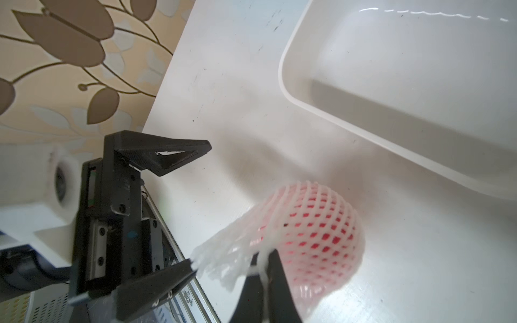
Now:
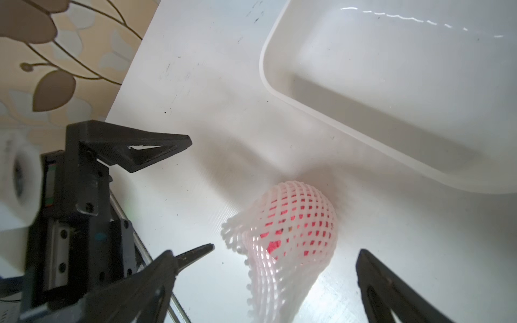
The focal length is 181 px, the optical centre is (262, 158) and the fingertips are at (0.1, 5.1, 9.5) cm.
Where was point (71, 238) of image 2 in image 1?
[108, 235]
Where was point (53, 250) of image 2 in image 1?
[94, 245]
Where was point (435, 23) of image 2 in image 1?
[467, 16]
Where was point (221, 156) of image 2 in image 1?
[245, 160]
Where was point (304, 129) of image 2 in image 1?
[325, 133]
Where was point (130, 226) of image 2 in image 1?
[161, 225]
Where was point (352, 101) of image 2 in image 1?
[373, 104]
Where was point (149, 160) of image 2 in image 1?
[174, 164]
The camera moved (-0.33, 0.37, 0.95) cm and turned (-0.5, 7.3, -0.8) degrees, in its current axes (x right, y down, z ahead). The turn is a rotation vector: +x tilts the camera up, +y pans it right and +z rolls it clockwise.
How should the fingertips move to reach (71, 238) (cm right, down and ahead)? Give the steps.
Same point in image 1: (108, 235)
Lens distortion: small
With the camera's turn undone = (108, 235) rotated by (0.5, -7.3, 0.8) degrees = (63, 241)
Parallax in x = 63 - 71 = -8 px, too small to triangulate
Depth by eye: about 13.3 cm
Right of the camera: about -14.1 cm
Down from the camera: about 5.5 cm
Offset = (right, down, depth) - fingertips = (-14.1, 5.5, 13.3) - (0.1, 5.1, 9.5) = (-14.2, 0.4, 3.8) cm
Between the fingers? no
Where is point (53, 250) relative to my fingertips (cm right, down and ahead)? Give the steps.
Same point in image 1: (94, 245)
Lens distortion: small
With the camera's turn undone = (94, 245) rotated by (0.5, -7.3, 0.8) degrees = (45, 253)
Parallax in x = 45 - 53 = -8 px, too small to triangulate
Depth by eye: about 12.2 cm
Right of the camera: about -14.1 cm
Down from the camera: about 5.8 cm
Offset = (right, down, depth) - fingertips = (-14.1, 5.8, 12.2) - (0.1, 5.1, 9.5) = (-14.2, 0.7, 2.7) cm
Between the fingers? no
